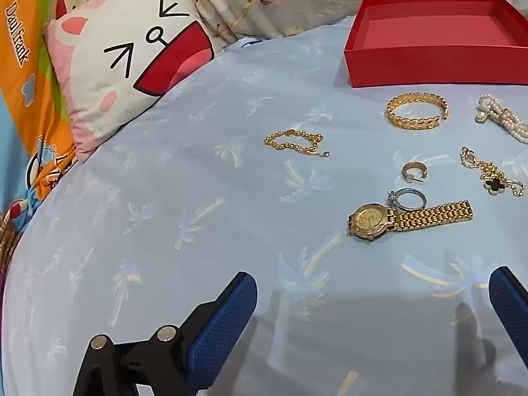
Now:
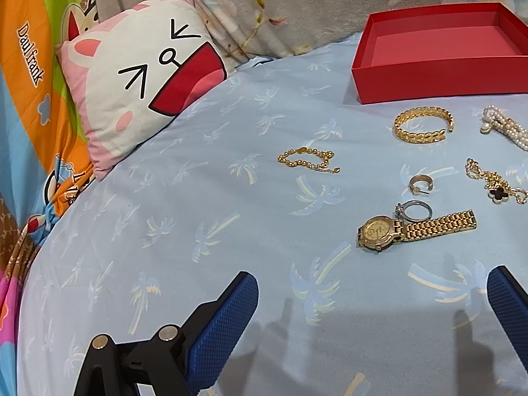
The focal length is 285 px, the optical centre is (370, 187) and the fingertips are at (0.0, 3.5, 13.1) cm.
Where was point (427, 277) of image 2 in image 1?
[422, 270]
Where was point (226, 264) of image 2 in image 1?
[211, 252]
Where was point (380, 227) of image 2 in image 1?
[373, 215]
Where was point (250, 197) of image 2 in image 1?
[236, 181]
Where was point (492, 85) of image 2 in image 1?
[487, 75]
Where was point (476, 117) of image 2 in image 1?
[472, 106]
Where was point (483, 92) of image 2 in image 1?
[478, 81]
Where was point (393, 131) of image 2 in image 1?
[385, 116]
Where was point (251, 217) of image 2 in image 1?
[237, 202]
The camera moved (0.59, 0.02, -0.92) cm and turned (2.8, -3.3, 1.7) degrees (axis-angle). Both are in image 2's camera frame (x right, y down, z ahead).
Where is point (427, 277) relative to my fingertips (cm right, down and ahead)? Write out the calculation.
Same point in image 1: (422, 270)
Lens distortion: small
Corrected for the turn = (422, 270) rotated by (-2.8, 3.3, -1.7) degrees = (443, 285)
Disparity in x = 443 - 427 = 16 px
Pixels from centre = 443 - 370 = 73 px
Depth = (focal length · move right - pixels from centre · move ahead) / disparity = (285 · 0.59 - 73 · (-0.92)) / 16 = (168.15 - (-67.16)) / 16 = 235.31 / 16 = 14.7 cm
Right of the camera ≈ 3.1 cm
Down from the camera ≈ 4.9 cm
From the fingertips = (right, down, depth) - fingertips = (3.1, 4.9, 14.7) - (0.0, 3.5, 13.1) = (3.1, 1.4, 1.6) cm
Between the fingers? maybe
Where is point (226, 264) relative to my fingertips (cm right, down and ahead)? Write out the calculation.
Same point in image 1: (211, 252)
Lens distortion: too large to triangulate
Estimated depth ≈ 17.9 cm
Right of the camera ≈ -10.2 cm
Down from the camera ≈ 5.5 cm
From the fingertips = (right, down, depth) - fingertips = (-10.2, 5.5, 17.9) - (0.0, 3.5, 13.1) = (-10.2, 2.0, 4.8) cm
Between the fingers? no
